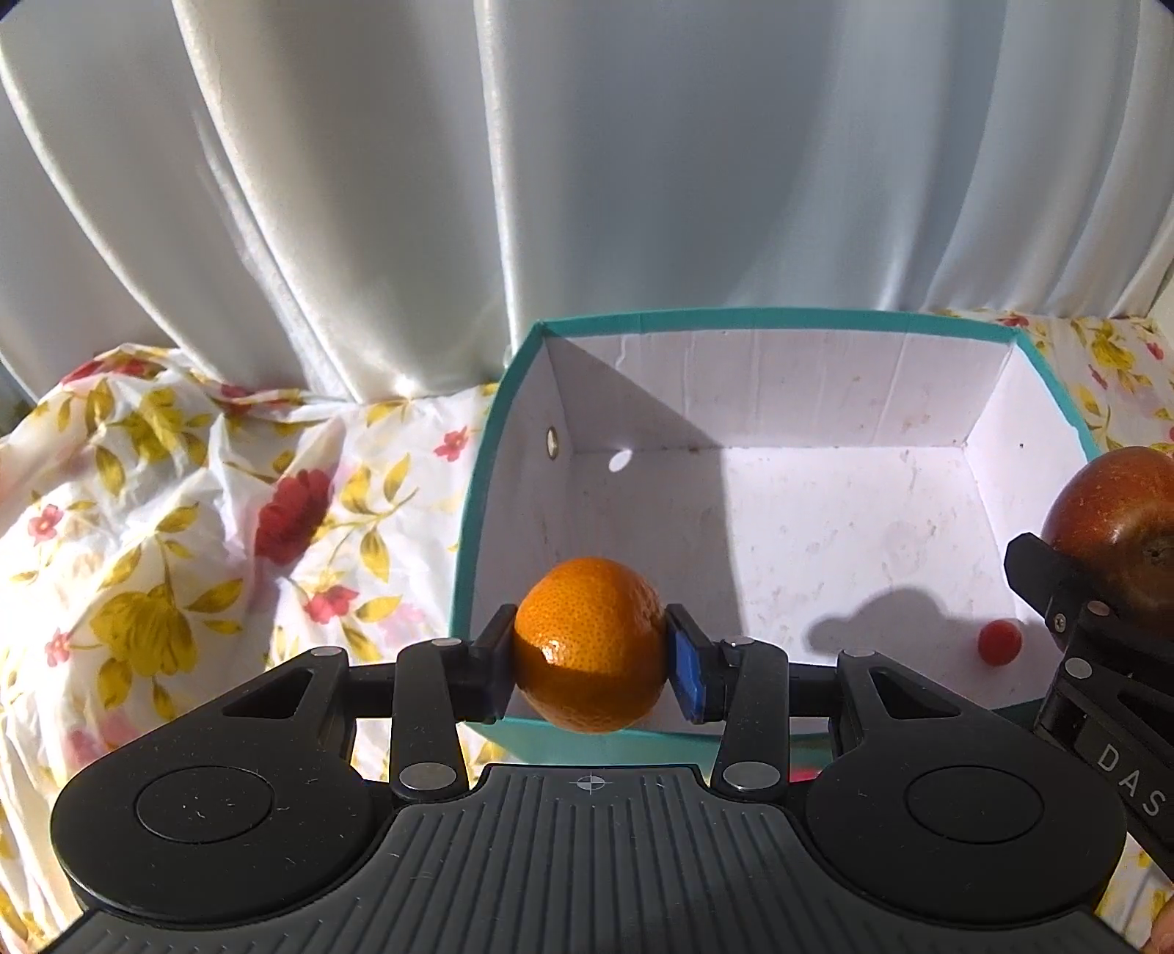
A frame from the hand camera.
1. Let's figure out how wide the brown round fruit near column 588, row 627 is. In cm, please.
Best guess: 3.5 centimetres.
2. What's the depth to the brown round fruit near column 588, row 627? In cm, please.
Depth: 11.6 centimetres.
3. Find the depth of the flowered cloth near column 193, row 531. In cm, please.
30.3 centimetres.
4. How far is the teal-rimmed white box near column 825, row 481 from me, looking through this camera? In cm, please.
That's 32.1 centimetres.
